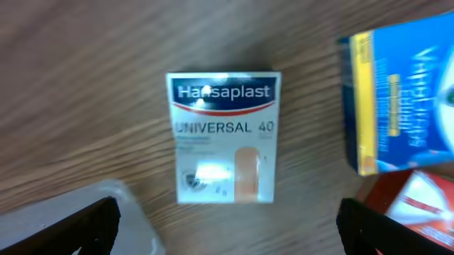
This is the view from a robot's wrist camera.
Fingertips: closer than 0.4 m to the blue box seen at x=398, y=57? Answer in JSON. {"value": true}
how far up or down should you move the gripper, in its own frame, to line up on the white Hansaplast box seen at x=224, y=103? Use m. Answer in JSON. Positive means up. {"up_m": 0.019}
